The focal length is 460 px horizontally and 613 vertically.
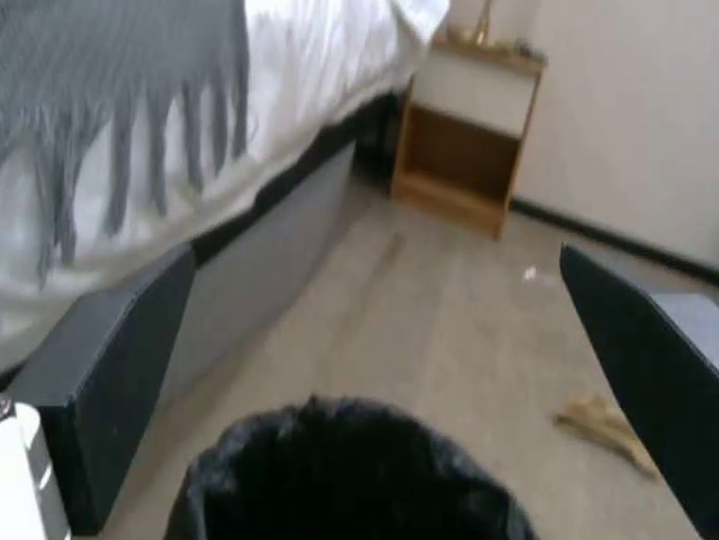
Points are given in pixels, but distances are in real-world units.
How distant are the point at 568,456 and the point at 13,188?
89.5 cm

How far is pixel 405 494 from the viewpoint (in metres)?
0.40

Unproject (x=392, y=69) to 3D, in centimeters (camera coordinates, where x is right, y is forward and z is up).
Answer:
(9.2, 129.3, 42.4)

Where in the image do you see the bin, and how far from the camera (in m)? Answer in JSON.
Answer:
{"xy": [353, 486], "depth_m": 0.410}

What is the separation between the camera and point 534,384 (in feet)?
3.35

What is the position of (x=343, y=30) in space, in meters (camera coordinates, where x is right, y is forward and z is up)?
(-0.031, 0.874, 0.345)

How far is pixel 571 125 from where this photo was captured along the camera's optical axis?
5.651ft

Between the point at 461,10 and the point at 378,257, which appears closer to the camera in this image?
the point at 378,257

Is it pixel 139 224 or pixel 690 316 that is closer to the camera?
pixel 690 316

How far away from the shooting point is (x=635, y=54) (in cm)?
160.1

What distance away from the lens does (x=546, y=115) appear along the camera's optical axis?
173.9 centimetres

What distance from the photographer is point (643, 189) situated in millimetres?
1710

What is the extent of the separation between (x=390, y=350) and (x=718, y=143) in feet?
4.52

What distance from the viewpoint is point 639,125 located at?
5.438 feet

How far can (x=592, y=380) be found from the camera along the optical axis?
1.08 metres

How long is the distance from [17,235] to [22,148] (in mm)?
45

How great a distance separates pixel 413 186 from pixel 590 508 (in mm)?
1023

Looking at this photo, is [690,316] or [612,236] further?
[612,236]
